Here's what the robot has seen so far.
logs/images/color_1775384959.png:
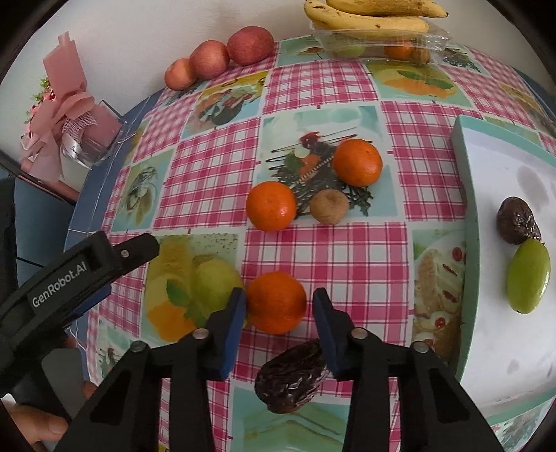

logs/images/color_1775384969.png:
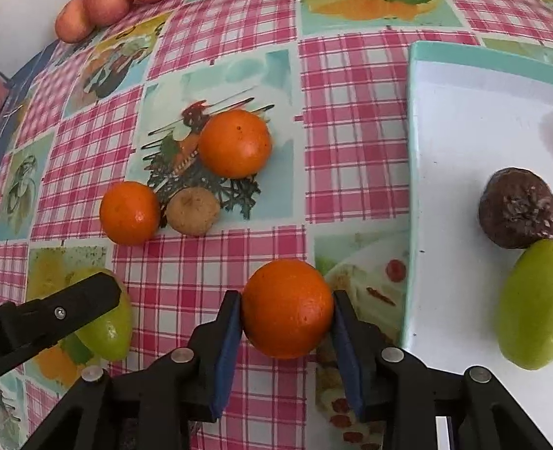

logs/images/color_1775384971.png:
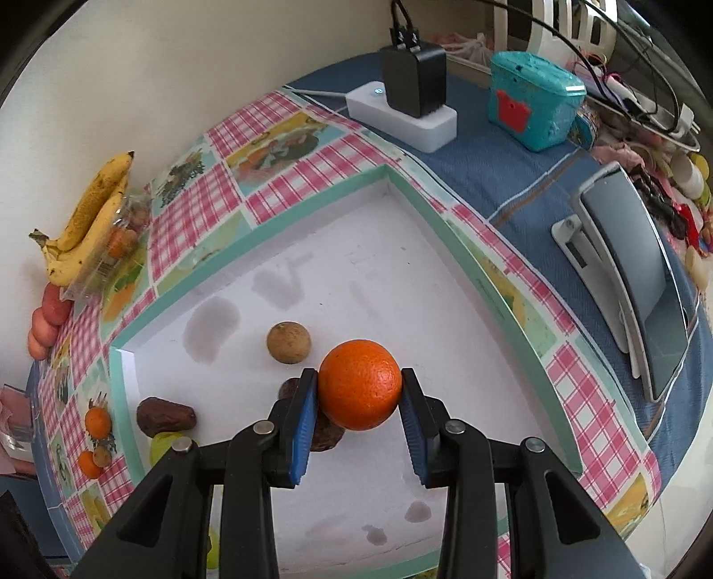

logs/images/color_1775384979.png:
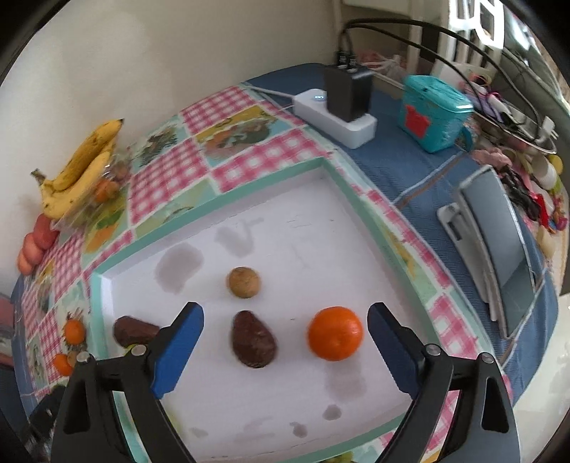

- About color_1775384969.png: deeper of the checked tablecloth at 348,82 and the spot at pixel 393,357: the checked tablecloth at 348,82
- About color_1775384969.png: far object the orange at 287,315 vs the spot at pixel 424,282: the spot at pixel 424,282
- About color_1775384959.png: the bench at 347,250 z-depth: 138 millimeters
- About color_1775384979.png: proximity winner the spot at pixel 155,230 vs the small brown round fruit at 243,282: the small brown round fruit at 243,282
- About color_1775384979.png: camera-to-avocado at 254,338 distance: 133 millimeters
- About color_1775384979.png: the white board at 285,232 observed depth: 196 millimeters
